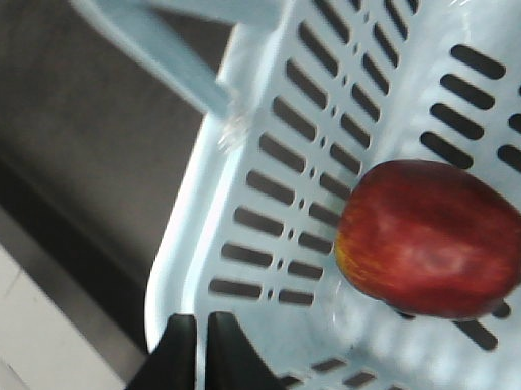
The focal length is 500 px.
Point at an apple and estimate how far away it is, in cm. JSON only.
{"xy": [427, 239], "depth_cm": 21.2}
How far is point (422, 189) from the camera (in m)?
0.229
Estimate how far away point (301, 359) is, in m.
0.245
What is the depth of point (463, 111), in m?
0.277
